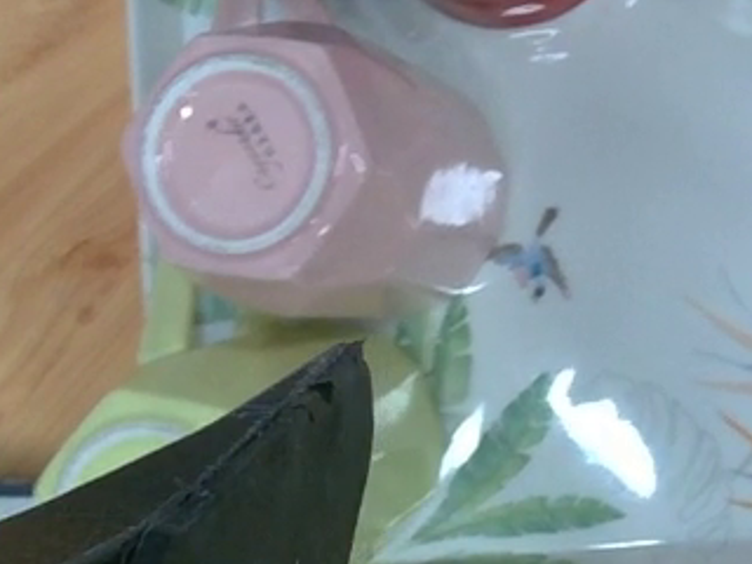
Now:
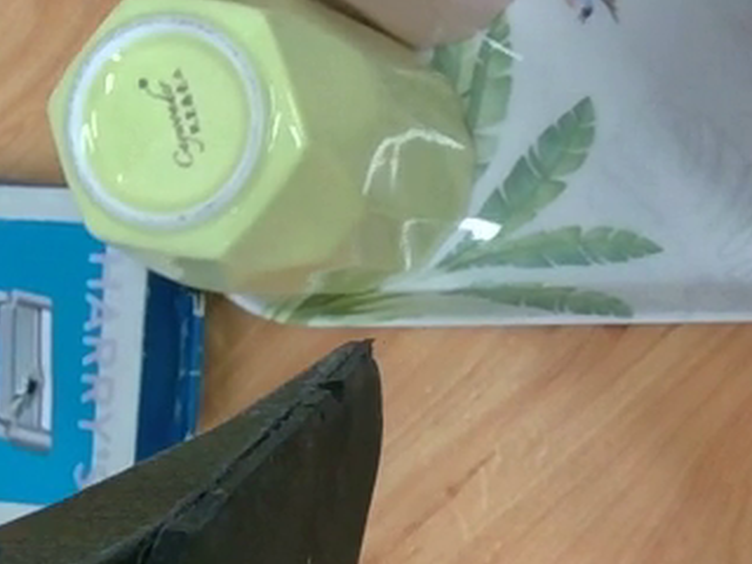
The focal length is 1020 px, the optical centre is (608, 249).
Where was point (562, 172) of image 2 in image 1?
[526, 445]
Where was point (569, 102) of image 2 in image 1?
[528, 378]
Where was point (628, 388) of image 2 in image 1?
out of view
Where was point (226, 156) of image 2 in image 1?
hidden
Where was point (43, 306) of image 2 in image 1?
out of view
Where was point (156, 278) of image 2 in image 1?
out of view
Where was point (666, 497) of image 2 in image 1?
out of view
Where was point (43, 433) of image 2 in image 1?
out of view
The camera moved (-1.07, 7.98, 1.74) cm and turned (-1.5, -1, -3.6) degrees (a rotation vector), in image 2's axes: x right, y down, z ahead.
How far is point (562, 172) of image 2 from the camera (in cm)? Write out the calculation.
Match in image 1: (526, 445)
Lens distortion: small
Corrected for the turn = (526, 445) rotated by (1.5, 1, 3.6) degrees = (533, 412)
Parallax in y = 412 − 172 = 240 px
Pixels from centre = 412 − 249 = 163 px
Depth = (focal length × move down − pixels from centre × move ahead) / parallax = (1020 × 7.98 − 163 × 1.74) / 240 = (8139.6 − 283.62) / 240 = 7855.98 / 240 = 32.7 cm
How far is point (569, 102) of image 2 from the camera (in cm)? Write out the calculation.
Match in image 1: (528, 378)
Lens distortion: small
Corrected for the turn = (528, 378) rotated by (1.5, 1, 3.6) degrees = (539, 346)
Parallax in y = 346 − 102 = 244 px
Pixels from centre = 346 − 249 = 97 px
Depth = (focal length × move down − pixels from centre × move ahead) / parallax = (1020 × 7.98 − 97 × 1.74) / 244 = (8139.6 − 168.78) / 244 = 7970.82 / 244 = 32.7 cm
